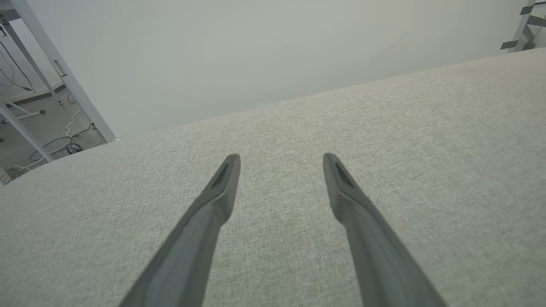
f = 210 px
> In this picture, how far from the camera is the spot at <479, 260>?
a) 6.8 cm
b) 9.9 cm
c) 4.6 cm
b) 9.9 cm
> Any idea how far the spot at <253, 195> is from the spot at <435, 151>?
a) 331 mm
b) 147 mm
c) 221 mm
b) 147 mm
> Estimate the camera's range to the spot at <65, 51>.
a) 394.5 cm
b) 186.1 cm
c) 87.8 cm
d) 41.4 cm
d) 41.4 cm
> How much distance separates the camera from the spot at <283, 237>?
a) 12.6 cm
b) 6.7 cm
a) 12.6 cm
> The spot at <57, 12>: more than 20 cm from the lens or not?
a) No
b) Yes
b) Yes
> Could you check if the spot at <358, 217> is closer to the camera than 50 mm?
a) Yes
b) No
b) No
